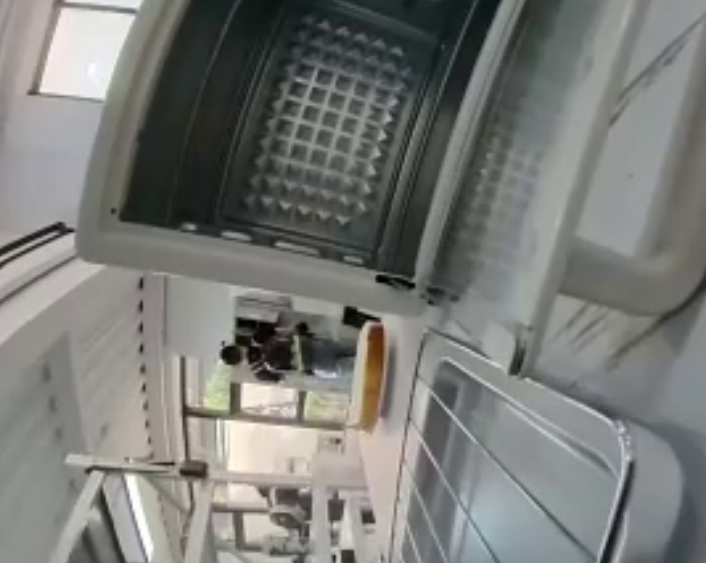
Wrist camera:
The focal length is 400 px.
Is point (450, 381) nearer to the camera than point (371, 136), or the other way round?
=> point (450, 381)
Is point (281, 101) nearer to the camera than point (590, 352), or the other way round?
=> point (590, 352)
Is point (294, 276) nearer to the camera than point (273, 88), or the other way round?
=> point (294, 276)
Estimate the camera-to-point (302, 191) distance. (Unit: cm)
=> 54.7cm
